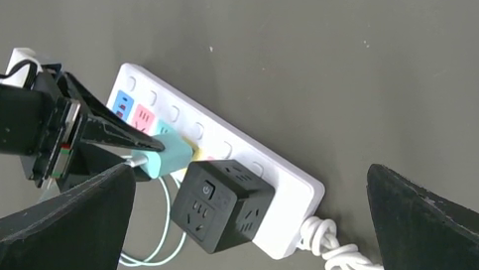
If horizontal pixel positions are counted from the image's left edge, is the teal plug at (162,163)'s value smaller or larger than the gripper's?
Options: smaller | larger
smaller
If you push the teal plug sideways from its right side, as seen from the camera, does it move away from the gripper or toward the gripper?
Options: toward the gripper | away from the gripper
away from the gripper
